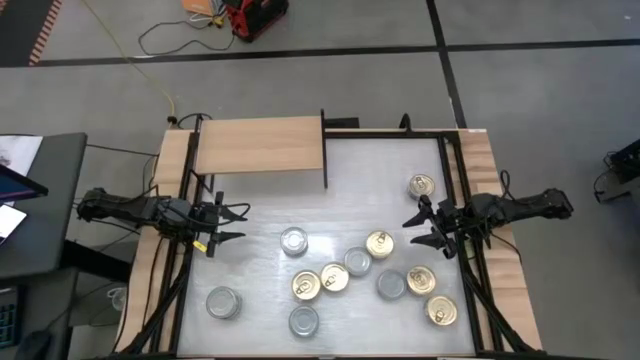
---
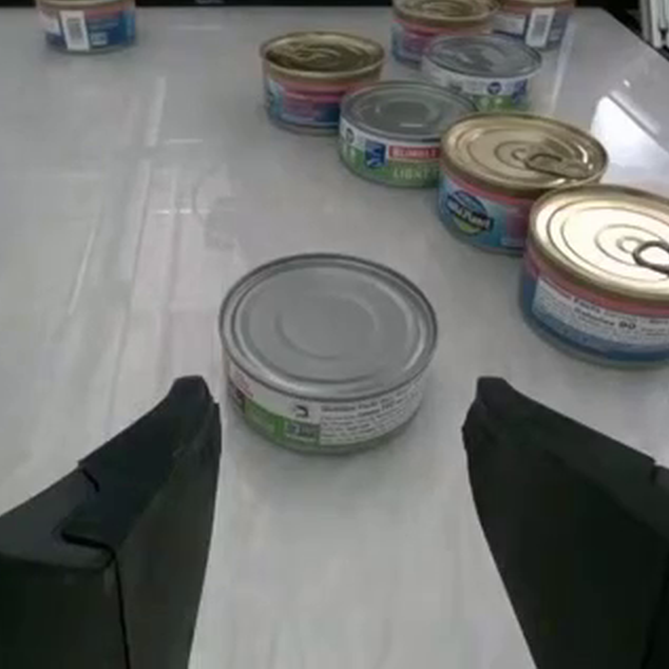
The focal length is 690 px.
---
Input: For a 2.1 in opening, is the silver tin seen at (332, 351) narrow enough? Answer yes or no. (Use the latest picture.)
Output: no
